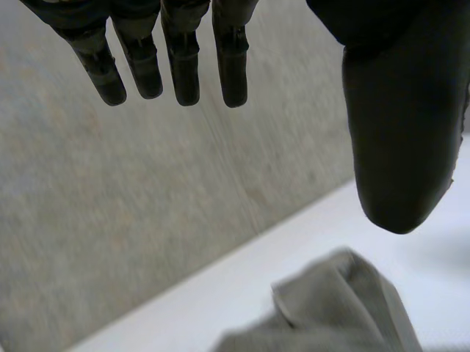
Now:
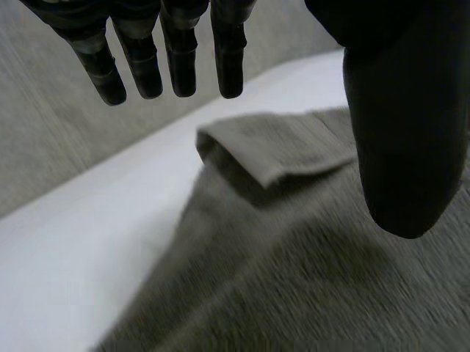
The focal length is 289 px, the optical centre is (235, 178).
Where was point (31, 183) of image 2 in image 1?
[228, 242]
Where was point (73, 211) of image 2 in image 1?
[271, 269]
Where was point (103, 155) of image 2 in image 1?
[272, 223]
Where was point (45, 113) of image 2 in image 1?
[240, 193]
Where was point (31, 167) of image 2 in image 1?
[229, 231]
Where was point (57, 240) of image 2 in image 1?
[271, 291]
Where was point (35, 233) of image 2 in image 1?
[248, 282]
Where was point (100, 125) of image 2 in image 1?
[272, 201]
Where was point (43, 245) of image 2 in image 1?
[261, 292]
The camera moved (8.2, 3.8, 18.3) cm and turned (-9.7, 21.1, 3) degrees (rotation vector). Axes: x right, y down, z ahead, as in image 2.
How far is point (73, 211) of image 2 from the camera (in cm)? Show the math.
Match in image 1: (271, 269)
Lens distortion: small
With the camera's turn undone = (271, 269) rotated by (9.7, -21.1, -3) degrees = (167, 219)
Shift in x = 167 - 73 = 94 px
Pixels from centre = 167 - 235 = -68 px
Depth = (focal length * move right - pixels from centre * move ahead) / shift = (289 * 8.2 - (-68) * 18.3) / 94 = (2369.8 - (-1244.4)) / 94 = 3614.2 / 94 = 38.4 cm
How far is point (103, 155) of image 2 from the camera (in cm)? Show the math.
Match in image 1: (272, 223)
Lens distortion: small
With the camera's turn undone = (272, 223) rotated by (9.7, -21.1, -3) degrees = (165, 174)
Shift in x = 165 - 103 = 62 px
Pixels from centre = 165 - 235 = -70 px
Depth = (focal length * move right - pixels from centre * move ahead) / shift = (289 * 8.2 - (-70) * 18.3) / 62 = (2369.8 - (-1281)) / 62 = 3650.8 / 62 = 58.9 cm
